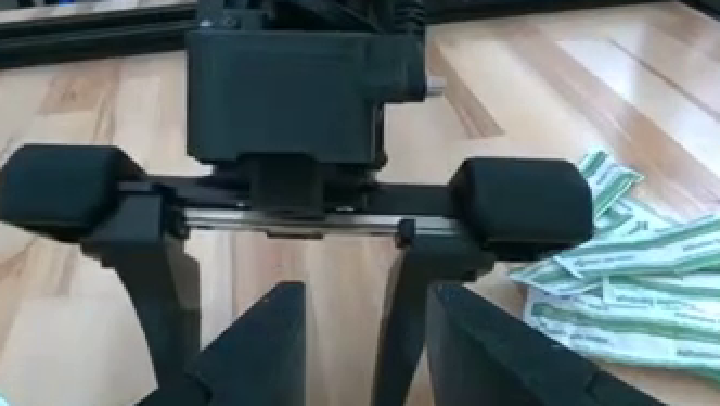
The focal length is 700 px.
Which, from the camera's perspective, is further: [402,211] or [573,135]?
[573,135]

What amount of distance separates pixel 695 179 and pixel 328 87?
0.876 feet

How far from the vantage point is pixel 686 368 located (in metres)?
0.26

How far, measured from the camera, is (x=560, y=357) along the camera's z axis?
8.0 centimetres

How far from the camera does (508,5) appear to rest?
23.87 inches

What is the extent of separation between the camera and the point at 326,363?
10.67 inches

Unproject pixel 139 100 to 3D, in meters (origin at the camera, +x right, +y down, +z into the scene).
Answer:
(-0.159, -0.074, 0.495)

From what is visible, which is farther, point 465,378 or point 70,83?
point 70,83

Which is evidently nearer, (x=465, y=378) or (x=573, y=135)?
(x=465, y=378)

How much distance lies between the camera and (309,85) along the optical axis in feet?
0.59

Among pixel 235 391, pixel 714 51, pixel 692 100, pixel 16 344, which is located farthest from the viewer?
pixel 714 51

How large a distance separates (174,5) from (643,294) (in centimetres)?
49.7

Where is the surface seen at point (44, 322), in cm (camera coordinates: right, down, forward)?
(-13.7, 5.2, 29.4)

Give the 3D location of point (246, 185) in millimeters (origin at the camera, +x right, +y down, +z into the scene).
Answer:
(-38, -6, 230)

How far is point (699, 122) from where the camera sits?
430 mm

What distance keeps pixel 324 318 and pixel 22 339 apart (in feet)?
0.42

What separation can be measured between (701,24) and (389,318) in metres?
0.47

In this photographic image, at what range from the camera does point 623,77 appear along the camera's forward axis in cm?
49.1

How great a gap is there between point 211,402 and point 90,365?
9.07 inches

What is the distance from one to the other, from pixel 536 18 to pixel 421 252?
0.45 meters

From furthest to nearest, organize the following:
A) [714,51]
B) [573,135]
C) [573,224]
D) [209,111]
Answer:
[714,51] > [573,135] > [573,224] > [209,111]

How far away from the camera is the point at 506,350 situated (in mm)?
82

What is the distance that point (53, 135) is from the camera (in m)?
0.45
